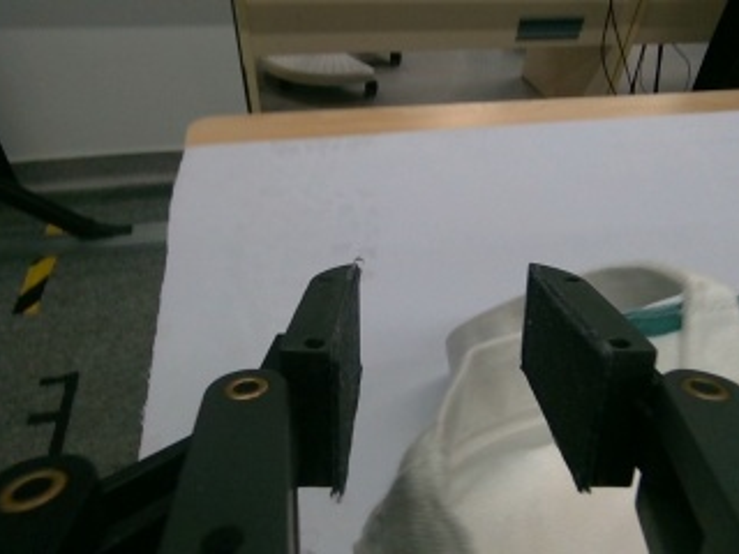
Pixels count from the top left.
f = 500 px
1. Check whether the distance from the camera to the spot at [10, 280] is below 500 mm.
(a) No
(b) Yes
a
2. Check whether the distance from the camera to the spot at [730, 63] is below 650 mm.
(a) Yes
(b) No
b
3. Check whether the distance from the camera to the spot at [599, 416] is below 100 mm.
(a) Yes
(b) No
a
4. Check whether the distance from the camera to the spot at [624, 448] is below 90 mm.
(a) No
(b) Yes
b
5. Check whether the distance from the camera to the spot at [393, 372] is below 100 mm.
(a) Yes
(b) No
b
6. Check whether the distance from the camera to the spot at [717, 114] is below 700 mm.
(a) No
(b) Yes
b
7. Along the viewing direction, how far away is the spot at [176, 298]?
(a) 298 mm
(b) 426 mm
a
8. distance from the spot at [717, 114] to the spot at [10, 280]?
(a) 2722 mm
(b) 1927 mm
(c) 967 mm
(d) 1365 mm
d
